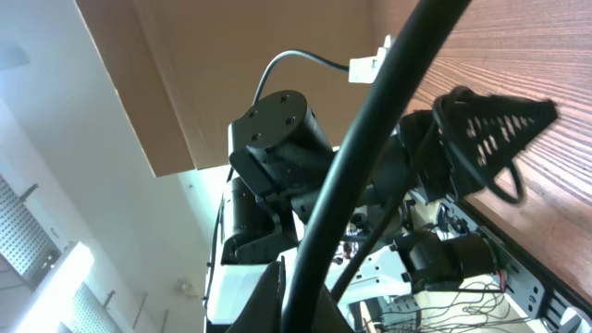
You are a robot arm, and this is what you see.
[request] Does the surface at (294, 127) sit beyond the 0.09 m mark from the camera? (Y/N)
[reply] Y.
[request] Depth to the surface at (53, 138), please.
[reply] 2.97 m.
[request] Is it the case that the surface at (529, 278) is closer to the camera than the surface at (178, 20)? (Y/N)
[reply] Y.
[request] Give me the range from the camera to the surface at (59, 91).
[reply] 2.79 m.
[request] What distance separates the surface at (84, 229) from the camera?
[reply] 3.42 m.
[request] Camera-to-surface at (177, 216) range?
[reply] 3.57 m.
